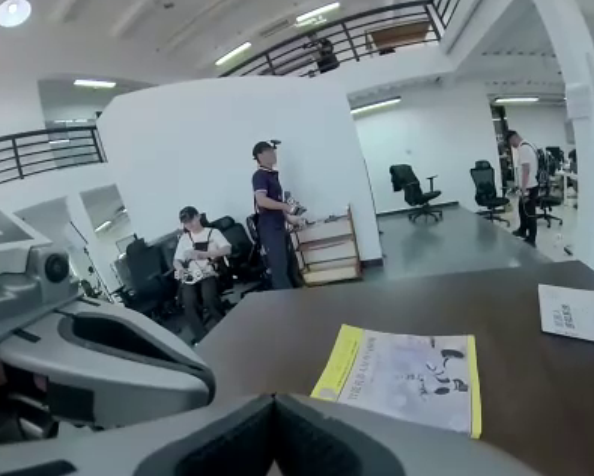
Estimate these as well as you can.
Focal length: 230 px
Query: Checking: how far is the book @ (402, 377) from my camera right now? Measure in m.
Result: 0.32 m
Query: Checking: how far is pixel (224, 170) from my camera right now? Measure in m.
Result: 2.86 m
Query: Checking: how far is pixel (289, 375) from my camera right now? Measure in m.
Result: 0.40 m
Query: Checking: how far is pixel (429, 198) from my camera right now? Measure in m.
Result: 4.20 m
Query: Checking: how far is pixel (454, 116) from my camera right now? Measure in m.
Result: 4.10 m
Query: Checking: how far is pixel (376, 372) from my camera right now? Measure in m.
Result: 0.35 m
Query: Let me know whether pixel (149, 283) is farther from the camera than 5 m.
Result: nope
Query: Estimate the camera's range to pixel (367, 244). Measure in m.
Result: 2.70 m
